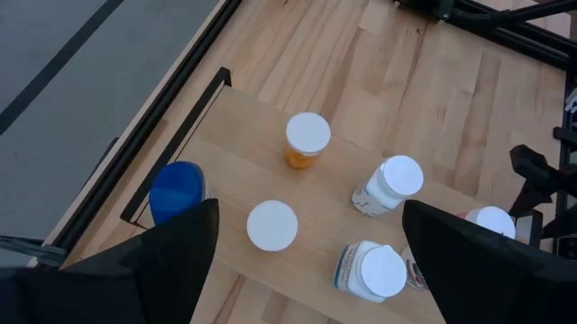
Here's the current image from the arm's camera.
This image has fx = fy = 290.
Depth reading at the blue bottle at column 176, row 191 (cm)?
It's roughly 22.8 cm from the lens.
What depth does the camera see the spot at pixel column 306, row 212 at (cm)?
I'd estimate 33.3 cm.
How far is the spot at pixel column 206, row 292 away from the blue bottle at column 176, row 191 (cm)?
That's roughly 25.2 cm.
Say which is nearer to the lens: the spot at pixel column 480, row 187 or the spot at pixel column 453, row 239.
Pretty sure it's the spot at pixel column 453, row 239.
